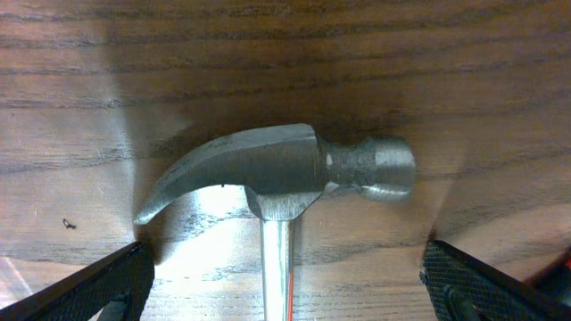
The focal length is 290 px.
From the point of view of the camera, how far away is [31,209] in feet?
0.290

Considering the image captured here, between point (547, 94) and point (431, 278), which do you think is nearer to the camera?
point (547, 94)

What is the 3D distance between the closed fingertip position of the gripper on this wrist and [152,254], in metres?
0.044

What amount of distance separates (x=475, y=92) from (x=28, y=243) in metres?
0.141

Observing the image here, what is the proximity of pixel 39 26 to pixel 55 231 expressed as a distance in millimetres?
63

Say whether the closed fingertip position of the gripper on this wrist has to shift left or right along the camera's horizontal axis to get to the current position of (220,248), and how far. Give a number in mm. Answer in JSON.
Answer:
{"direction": "left", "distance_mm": 20}

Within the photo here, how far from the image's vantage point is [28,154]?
3.12 inches

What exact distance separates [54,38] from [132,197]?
0.045 metres

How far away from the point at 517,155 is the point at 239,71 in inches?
3.10

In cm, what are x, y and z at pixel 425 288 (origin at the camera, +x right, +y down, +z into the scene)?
(5.2, 4.7, 10.5)

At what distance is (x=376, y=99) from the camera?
72 millimetres

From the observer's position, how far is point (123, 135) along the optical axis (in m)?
0.077

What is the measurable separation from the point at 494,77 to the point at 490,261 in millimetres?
66

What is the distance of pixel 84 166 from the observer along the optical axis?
81 mm

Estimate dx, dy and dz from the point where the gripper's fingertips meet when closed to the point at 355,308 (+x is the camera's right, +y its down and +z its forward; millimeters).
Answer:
(28, 22, 15)

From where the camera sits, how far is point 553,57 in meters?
0.067

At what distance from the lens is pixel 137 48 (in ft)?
0.217

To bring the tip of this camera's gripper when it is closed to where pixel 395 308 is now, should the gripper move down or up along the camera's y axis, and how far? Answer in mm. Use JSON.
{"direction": "down", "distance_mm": 22}

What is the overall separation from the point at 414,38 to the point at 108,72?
72mm

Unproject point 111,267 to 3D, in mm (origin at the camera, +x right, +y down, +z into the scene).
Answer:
(-44, 28, 75)

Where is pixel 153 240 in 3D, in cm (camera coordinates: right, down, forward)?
(-4.2, 2.6, 9.4)

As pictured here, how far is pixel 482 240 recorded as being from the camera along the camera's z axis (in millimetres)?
94

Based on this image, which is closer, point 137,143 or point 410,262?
point 137,143

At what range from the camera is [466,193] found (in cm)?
8.5
